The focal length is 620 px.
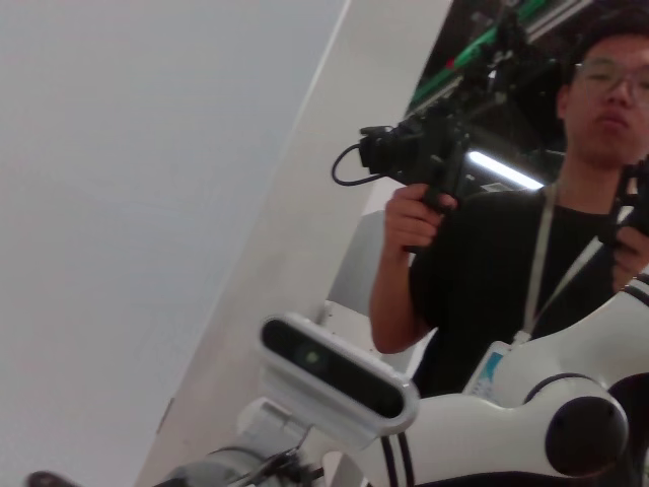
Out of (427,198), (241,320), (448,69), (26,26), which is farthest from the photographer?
(448,69)

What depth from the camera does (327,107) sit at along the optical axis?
1435mm

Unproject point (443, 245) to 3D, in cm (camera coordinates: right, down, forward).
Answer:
(19.7, -0.2, 96.5)

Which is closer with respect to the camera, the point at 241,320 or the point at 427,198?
the point at 427,198

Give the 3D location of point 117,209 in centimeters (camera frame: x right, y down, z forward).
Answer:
(-21.1, -3.9, 65.4)

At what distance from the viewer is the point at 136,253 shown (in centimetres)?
66.0

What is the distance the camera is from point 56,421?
64.7cm

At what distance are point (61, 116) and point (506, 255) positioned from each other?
1.999ft

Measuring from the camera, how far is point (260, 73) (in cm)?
68.8

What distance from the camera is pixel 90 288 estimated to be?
0.650m

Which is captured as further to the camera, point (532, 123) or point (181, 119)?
point (532, 123)

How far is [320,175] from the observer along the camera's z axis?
4.679 ft

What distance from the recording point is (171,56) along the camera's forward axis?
66.6 centimetres

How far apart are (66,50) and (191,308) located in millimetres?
296

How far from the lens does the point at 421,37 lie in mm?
1535

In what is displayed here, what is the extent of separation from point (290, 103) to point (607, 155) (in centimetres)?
47.0

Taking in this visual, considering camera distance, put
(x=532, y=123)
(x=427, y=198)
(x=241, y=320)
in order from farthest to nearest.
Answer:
(x=241, y=320), (x=532, y=123), (x=427, y=198)

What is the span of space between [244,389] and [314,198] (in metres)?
0.461

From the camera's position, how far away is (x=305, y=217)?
1413 mm

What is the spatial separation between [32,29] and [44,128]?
0.099m

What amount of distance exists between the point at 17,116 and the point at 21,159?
44mm

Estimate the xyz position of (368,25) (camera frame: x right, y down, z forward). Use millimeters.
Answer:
(121, -527, 1486)

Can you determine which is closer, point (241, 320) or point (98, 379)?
point (98, 379)
